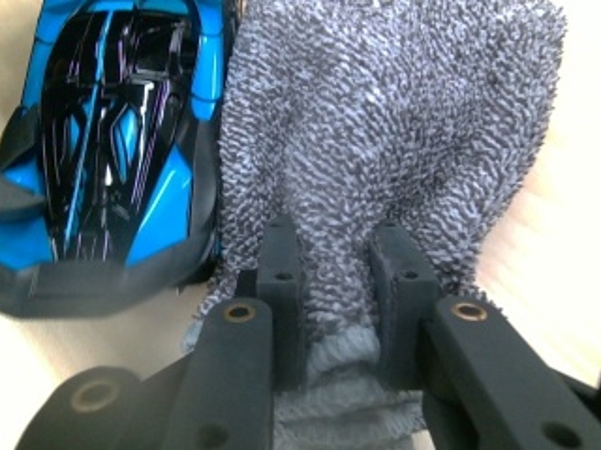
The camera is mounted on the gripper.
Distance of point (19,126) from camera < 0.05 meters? No
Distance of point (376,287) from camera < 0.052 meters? No
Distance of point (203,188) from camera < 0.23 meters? Yes
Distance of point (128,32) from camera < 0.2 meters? Yes
